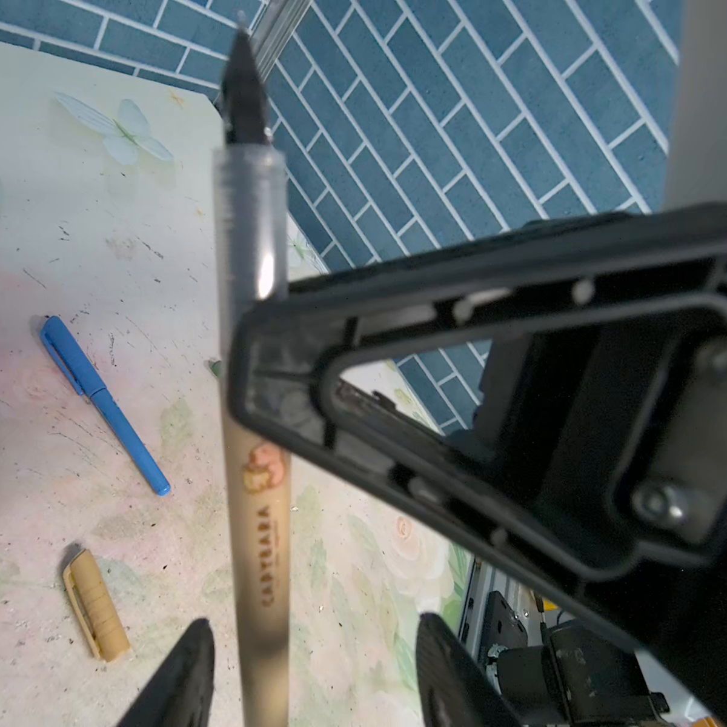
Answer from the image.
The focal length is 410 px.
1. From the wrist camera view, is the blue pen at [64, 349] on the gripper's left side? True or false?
true
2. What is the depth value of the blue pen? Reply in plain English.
Somewhere near 27.4 centimeters.
